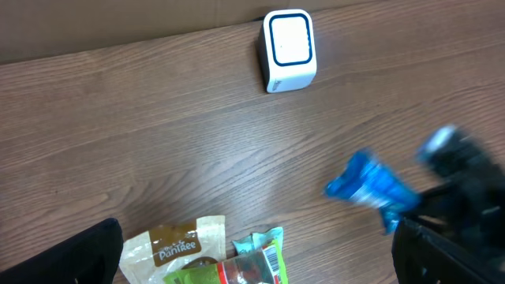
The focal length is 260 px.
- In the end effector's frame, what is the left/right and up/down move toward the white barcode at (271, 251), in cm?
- Go 2.6cm right and 24.2cm down.
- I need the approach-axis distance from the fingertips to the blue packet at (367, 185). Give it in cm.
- The blue packet at (367, 185): 16.8cm.
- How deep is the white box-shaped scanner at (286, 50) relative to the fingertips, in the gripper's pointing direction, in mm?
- The white box-shaped scanner at (286, 50) is 395mm ahead.
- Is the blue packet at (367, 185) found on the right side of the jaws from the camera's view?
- yes
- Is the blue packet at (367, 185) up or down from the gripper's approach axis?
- Move down.
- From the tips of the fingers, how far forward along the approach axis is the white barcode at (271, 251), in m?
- That'd be 0.201m.
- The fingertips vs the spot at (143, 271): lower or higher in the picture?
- In the picture, the fingertips appear higher than the spot at (143, 271).
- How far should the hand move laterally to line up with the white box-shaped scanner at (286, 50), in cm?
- 5.6cm right, more or less.
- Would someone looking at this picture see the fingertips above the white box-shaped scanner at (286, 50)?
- No.
